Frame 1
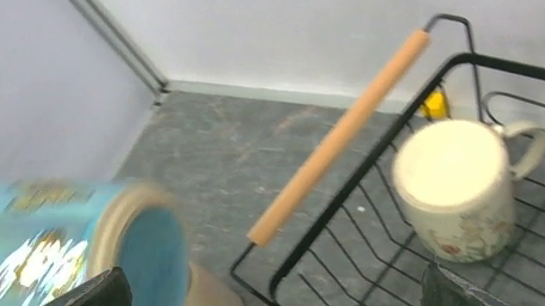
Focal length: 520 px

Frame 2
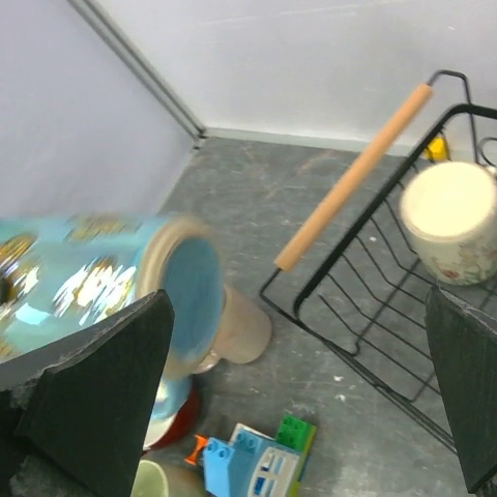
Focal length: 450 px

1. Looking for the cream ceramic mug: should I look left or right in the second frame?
Right.
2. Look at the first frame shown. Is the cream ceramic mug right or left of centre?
Right.
